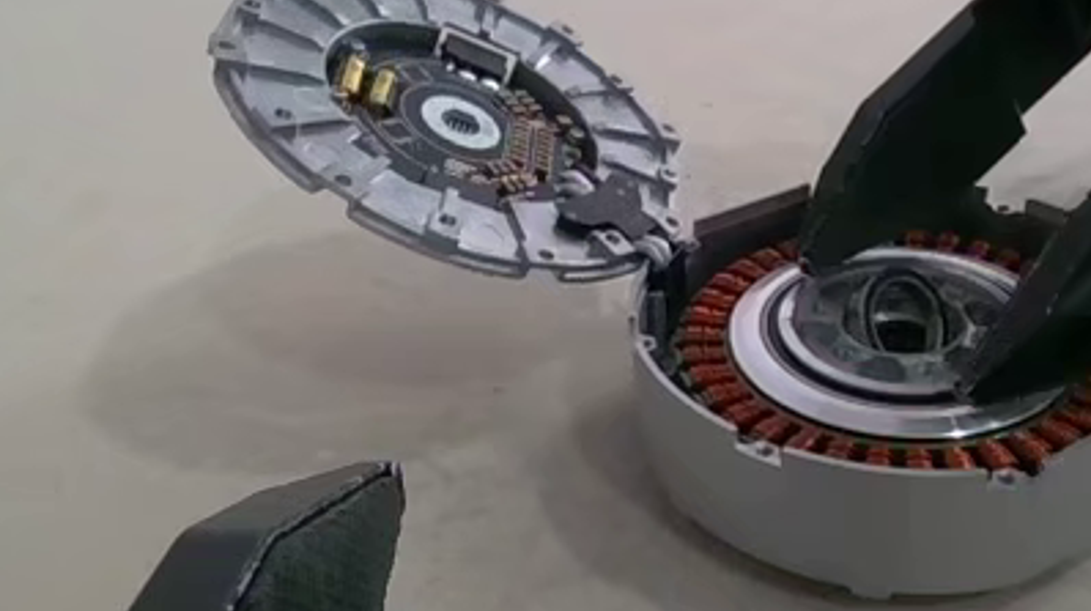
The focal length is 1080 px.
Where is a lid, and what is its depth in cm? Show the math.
Position in the image: (464, 130)
Edges: (225, 16), (677, 225)
Size in pixels = √((677 - 225)² + (225 - 16)²) = 498 px
Real size ≈ 8.5 cm
Depth = focal length × real size / size in pixels = 1080 × 8.5 / 498 = 18.4 cm
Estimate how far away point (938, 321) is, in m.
0.18
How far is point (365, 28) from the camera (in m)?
0.20
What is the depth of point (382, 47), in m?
0.20
